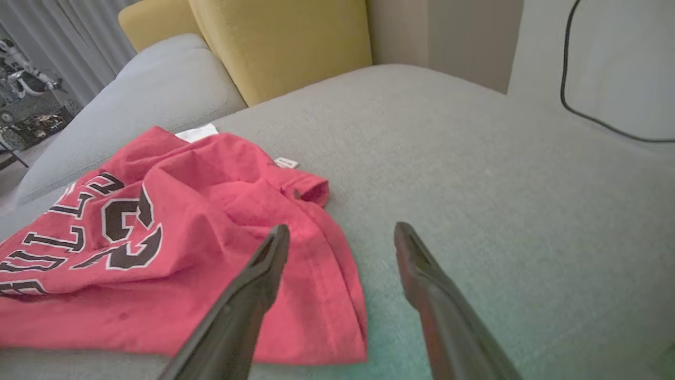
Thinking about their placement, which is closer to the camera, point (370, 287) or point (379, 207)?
point (370, 287)

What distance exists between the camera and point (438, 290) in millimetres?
78

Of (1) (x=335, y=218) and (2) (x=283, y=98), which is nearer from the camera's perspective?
(1) (x=335, y=218)

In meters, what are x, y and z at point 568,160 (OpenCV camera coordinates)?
(0.188, -0.042, 0.206)

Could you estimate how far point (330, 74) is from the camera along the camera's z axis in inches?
23.13

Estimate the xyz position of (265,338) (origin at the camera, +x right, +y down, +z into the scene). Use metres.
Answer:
(-0.041, 0.072, 0.147)

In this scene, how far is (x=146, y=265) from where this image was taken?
6.92 inches

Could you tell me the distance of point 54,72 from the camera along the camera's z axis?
8.356 feet

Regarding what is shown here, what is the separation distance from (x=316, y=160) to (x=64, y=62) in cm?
399.8

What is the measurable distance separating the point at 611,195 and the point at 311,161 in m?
0.24

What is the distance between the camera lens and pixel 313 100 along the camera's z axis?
37.5cm

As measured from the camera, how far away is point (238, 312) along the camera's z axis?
0.07 m

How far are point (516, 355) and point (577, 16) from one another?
0.61 m

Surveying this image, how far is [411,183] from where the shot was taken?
216mm

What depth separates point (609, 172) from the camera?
19.2 centimetres

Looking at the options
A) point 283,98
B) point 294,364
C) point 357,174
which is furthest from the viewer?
point 283,98

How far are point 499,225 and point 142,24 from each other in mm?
3066
